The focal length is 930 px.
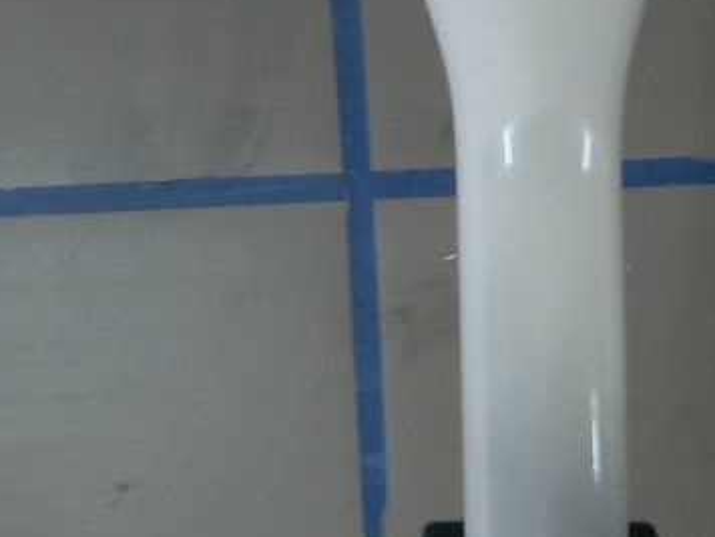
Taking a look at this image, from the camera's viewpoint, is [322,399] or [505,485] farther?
[322,399]

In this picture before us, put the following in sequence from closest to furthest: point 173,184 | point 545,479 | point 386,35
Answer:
point 545,479 < point 386,35 < point 173,184

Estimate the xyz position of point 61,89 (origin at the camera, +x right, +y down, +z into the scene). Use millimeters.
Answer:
(-97, -59, 320)

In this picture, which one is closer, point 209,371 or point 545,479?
point 545,479

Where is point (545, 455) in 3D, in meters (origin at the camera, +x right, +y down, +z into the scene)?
(0.026, 0.026, 0.128)

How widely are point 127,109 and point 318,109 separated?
0.063 m

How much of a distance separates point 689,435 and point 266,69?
204mm

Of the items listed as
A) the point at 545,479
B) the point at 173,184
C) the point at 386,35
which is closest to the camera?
the point at 545,479

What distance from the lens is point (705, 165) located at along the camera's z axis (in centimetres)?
30.9

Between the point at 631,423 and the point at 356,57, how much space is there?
16.8cm

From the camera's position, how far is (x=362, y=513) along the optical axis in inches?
14.17

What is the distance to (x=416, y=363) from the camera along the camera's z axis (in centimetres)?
34.0

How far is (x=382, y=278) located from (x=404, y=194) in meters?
0.032

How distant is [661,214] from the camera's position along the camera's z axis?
0.316 meters

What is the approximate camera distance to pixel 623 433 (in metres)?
0.131

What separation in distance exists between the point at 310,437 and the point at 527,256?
0.236 m

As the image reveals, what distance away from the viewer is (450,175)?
0.318 m

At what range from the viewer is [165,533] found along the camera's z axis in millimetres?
369

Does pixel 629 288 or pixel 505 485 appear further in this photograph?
pixel 629 288

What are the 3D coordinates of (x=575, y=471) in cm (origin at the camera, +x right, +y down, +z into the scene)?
(3.0, 2.8, 12.8)

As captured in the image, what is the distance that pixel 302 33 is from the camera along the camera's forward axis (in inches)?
12.11

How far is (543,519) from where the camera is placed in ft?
0.421

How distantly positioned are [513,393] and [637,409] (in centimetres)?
22.8
